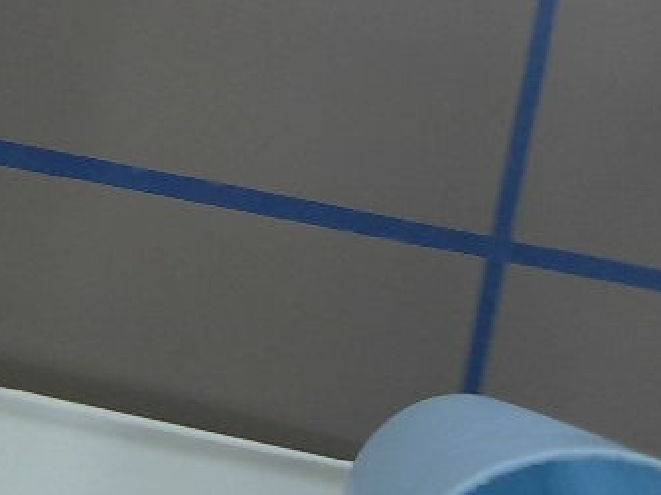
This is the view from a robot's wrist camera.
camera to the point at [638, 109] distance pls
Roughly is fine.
~0.44 meters
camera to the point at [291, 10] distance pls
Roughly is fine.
~0.39 meters
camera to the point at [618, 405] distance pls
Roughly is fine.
~0.44 meters
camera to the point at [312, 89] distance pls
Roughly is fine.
~0.39 meters
